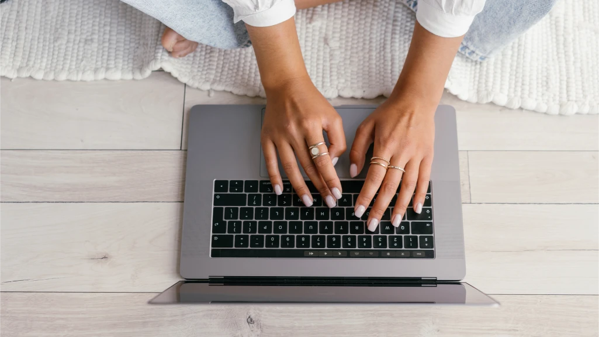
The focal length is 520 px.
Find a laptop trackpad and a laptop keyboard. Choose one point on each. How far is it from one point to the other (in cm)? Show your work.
Laptop trackpad: at (350, 134), depth ≈ 67.0 cm
Laptop keyboard: at (311, 224), depth ≈ 63.8 cm
Gap in the image plane ≈ 12.5 cm
Depth gap = 67.0 − 63.8 = 3.2 cm
Total distance = √(gap in the image plane² + depth gap²) = √(12.5² + 3.2²) = 12.9 cm
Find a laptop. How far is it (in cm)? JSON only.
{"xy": [315, 234], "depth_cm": 63.6}
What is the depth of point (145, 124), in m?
0.711
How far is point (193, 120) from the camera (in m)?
0.690
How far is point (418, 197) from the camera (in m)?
0.629
